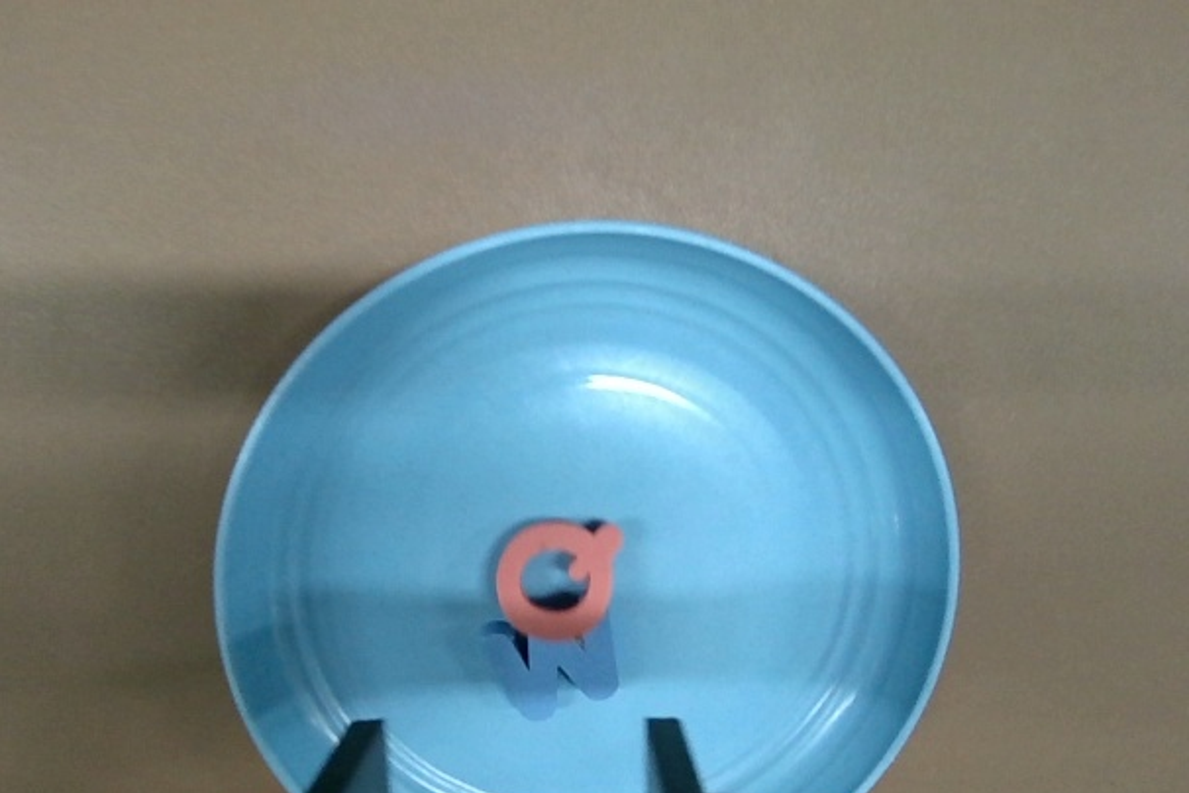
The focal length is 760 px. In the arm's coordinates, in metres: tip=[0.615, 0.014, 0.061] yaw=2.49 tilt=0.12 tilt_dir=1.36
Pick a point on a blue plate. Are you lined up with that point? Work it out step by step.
Blue plate: at (326, 491)
Where the gripper would land: (515, 641)
Gap right in the image ~ -0.050 m
Gap up in the image ~ 0.046 m
Image right, in the arm's axes = (cos(yaw), sin(yaw)) = (cos(2.49), sin(2.49)) = (-0.795, 0.606)
Image up, in the arm's axes = (-sin(yaw), cos(yaw)) = (-0.606, -0.795)
Move = gap right * image right + gap up * image up = -0.050 * (-0.795, 0.606) + 0.046 * (-0.606, -0.795) = (0.012, -0.067) m
Target = tip + move = (0.615, 0.014) + (0.012, -0.067) = (0.627, -0.053) m
Distance to move = sqrt(0.012**2 + (-0.067)**2) = 0.068 m
Lined up (within 0.02 m)? 0.068 >= 0.02, so no
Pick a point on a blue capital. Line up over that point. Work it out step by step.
Blue capital: at (558, 674)
Where the gripper would land: (515, 641)
Gap right in the image ~ 0.011 m
Gap up in the image ~ -0.012 m
Image right, in the arm's axes = (cos(yaw), sin(yaw)) = (cos(2.49), sin(2.49)) = (-0.795, 0.606)
Image up, in the arm's axes = (-sin(yaw), cos(yaw)) = (-0.606, -0.795)
Move = gap right * image right + gap up * image up = 0.011 * (-0.795, 0.606) + (-0.012) * (-0.606, -0.795) = (-0.001, 0.016) m
Target = tip + move = (0.615, 0.014) + (-0.001, 0.016) = (0.614, 0.030) m
Distance to move = sqrt((-0.001)**2 + 0.016**2) = 0.016 m
Lined up before moving (within 0.02 m)? 0.016 < 0.02, so yes
